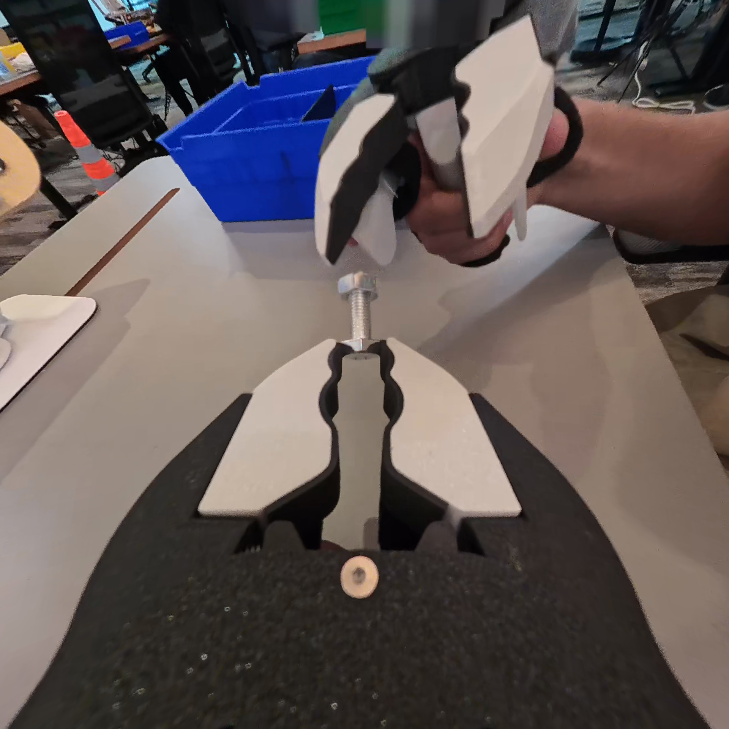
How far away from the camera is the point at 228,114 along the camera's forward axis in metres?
0.43

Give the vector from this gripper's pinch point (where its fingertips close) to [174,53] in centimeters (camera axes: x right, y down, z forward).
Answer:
(-162.5, -264.8, 246.9)

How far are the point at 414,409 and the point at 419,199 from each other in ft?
0.45

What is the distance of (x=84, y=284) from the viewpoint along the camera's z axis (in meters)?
0.38

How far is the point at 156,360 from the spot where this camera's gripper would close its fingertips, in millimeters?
237

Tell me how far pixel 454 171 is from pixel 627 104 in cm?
296.8

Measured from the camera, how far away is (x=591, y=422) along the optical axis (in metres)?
0.19

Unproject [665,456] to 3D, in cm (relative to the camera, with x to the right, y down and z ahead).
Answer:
(16.8, 5.1, 17.1)

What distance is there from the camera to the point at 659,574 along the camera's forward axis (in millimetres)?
143

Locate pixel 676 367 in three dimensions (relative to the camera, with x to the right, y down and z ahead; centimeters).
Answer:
(28.9, 0.3, 28.3)

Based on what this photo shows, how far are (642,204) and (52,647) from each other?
18.77 inches

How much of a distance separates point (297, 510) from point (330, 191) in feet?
0.36

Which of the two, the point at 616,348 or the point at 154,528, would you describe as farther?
the point at 616,348

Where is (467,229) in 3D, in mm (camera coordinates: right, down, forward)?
(29, -39, 87)

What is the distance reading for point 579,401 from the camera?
197 mm

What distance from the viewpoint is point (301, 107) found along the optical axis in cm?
45.0

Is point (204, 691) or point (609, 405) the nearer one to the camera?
point (204, 691)

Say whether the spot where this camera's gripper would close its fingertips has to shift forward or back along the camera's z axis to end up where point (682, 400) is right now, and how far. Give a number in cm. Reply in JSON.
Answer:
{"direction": "forward", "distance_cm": 4.3}

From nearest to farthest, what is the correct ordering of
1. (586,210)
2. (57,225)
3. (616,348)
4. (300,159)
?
(616,348)
(586,210)
(300,159)
(57,225)

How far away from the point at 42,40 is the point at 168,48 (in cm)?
130.1

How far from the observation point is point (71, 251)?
1.451ft

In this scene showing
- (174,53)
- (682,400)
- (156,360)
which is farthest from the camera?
(174,53)

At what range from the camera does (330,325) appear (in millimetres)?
272

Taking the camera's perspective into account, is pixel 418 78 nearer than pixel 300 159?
Yes

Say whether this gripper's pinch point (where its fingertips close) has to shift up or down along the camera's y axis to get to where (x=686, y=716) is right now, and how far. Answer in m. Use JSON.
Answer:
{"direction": "down", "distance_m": 0.055}

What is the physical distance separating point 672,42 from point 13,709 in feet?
12.71

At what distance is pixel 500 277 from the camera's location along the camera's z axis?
0.27 meters
